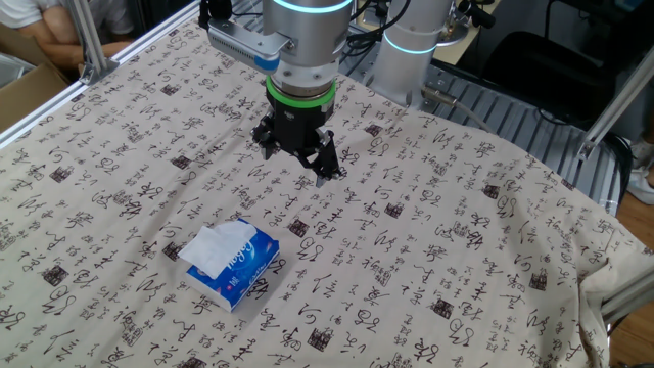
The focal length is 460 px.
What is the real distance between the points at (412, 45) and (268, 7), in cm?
58.2
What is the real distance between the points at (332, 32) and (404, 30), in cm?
53.8
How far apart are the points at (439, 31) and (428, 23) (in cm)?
5.1
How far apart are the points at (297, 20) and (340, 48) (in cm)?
7.2
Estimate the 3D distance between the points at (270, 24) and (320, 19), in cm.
5.6
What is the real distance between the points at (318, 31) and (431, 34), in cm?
57.2
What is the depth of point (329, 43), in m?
0.505
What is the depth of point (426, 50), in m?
1.020
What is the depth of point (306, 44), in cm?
49.7
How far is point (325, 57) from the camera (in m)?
0.519
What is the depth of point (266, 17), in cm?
50.1
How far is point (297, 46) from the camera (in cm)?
50.0
